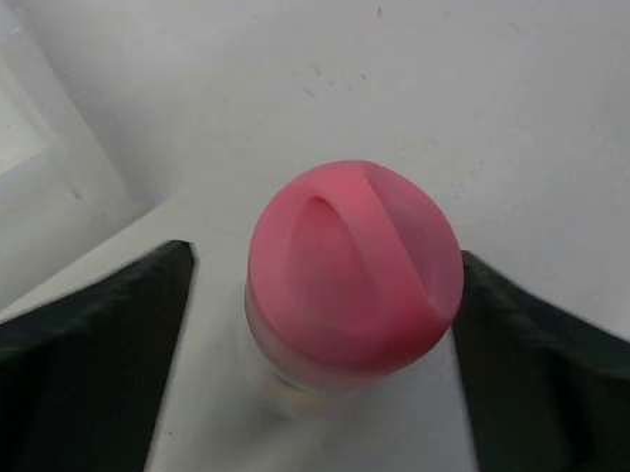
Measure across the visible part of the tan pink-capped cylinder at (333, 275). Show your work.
Actual size: about 4.0 cm
Endpoints: (248, 275), (462, 275)
Apparent size = 462 - 248 = 214 px
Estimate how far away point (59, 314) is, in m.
0.10
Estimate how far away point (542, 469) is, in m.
0.08
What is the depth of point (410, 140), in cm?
25.9
